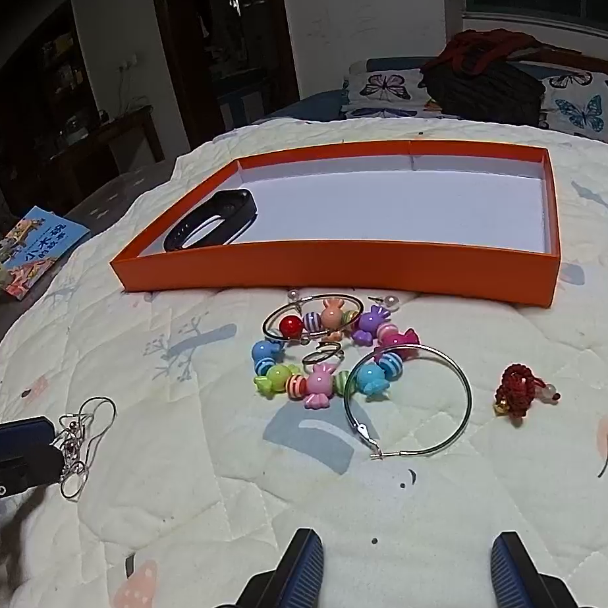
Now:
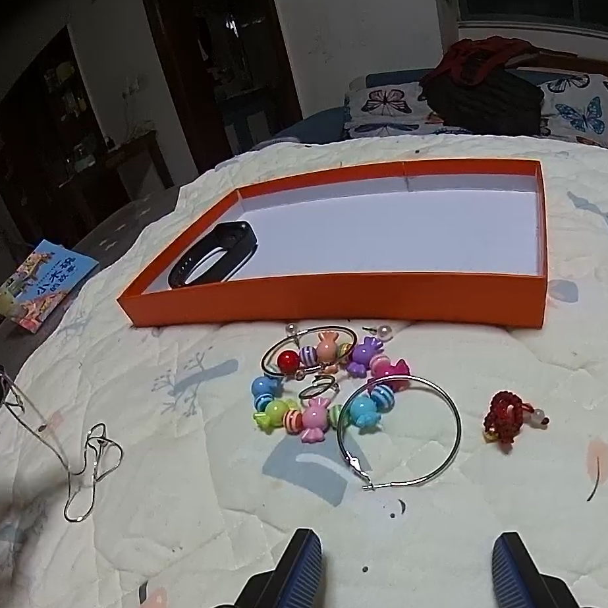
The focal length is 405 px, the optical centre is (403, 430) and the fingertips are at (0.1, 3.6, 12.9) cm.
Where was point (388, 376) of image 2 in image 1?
[396, 345]
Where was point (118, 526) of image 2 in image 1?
[106, 496]
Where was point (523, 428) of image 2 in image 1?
[534, 402]
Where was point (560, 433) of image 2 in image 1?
[569, 410]
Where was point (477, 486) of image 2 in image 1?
[487, 459]
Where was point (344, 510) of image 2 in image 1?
[350, 479]
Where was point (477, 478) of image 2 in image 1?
[487, 451]
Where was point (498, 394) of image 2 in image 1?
[510, 367]
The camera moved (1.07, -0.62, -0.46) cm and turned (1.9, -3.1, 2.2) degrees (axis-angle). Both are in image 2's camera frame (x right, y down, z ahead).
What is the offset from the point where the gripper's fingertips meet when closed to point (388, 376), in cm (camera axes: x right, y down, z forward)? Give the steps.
In image 1: (396, 345)
Lens distortion: small
With the camera's turn undone = (396, 345) rotated by (-1.9, 3.1, -2.2) degrees = (415, 359)
Shift in x = 415 - 388 = 27 px
Pixels from centre = 415 - 403 = 12 px
Depth = (focal length × move right - pixels from centre × move ahead) / shift = (405 × 1.07 - 12 × (-0.46)) / 27 = (433.35 - (-5.52)) / 27 = 438.87 / 27 = 16.3 cm
Right of the camera = (x - centre x) × depth / focal length = (388 - 403) × 16.3 / 405 = -0.6 cm
Down from the camera = (y - centre y) × depth / focal length = (376 - 430) × 16.3 / 405 = -2.2 cm
From the fingertips = (right, down, depth) - fingertips = (-0.6, -2.2, 16.3) - (0.1, 3.6, 12.9) = (-0.7, -5.8, 3.4) cm
If I closed now, would that point be between the fingertips? no
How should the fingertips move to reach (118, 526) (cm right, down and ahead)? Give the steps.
In image 1: (106, 496)
Lens distortion: large, but it has little effect on this depth
With the camera's turn undone = (106, 496) rotated by (-1.9, 3.1, -2.2) degrees = (140, 518)
Shift in x = 140 - 118 = 22 px
Pixels from centre = 140 - 403 = -263 px
Depth = (focal length × move right - pixels from centre × move ahead) / shift = (405 × 1.07 - (-263) × (-0.46)) / 22 = (433.35 - 120.98) / 22 = 312.37 / 22 = 14.2 cm
Right of the camera ≈ -12.5 cm
Down from the camera ≈ 4.2 cm
From the fingertips = (right, down, depth) - fingertips = (-12.5, 4.2, 14.2) - (0.1, 3.6, 12.9) = (-12.6, 0.6, 1.3) cm
If I closed now, would that point be between the fingertips? no
